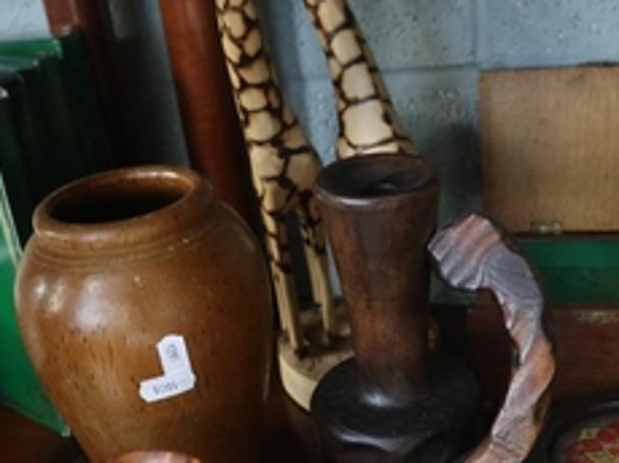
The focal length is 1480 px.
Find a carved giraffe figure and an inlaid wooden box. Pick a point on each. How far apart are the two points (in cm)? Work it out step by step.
Carved giraffe figure: at (302, 162), depth ≈ 91.1 cm
Inlaid wooden box: at (609, 222), depth ≈ 97.4 cm
Offset in the image plane ≈ 20.2 cm
Depth offset = 97.4 - 91.1 = 6.3 cm
Straight-line distance = sqrt(offset in the image plane^2 + depth offset^2) = sqrt(20.2^2 + 6.3^2) = 21.2 cm
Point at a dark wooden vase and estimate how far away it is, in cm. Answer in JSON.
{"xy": [388, 327], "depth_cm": 77.7}
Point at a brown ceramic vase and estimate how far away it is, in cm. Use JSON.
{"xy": [152, 321], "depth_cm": 75.8}
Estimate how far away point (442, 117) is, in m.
0.989
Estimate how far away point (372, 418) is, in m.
0.794
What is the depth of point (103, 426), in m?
0.797
